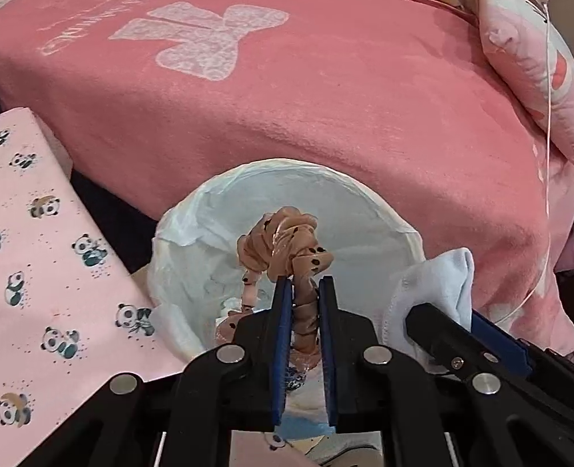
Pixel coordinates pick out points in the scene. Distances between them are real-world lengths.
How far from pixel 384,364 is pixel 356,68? 46.3 cm
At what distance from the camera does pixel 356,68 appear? 45.1 cm
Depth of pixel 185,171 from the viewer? 43.0 cm
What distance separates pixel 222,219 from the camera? 35.8 cm
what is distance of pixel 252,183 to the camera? 35.8 cm
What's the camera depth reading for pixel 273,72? 41.0 cm
